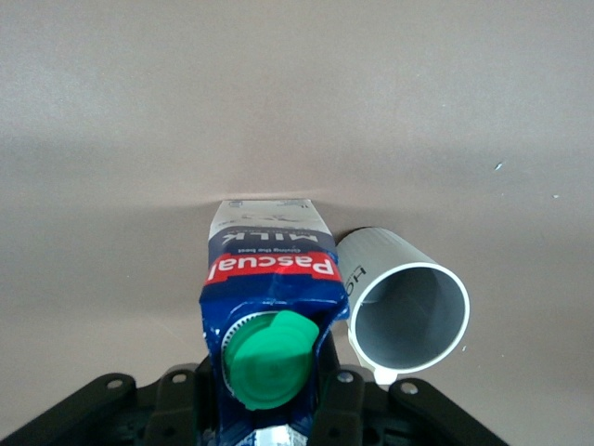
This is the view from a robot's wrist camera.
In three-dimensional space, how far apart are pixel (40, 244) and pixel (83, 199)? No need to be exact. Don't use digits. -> five centimetres
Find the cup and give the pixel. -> (408, 311)
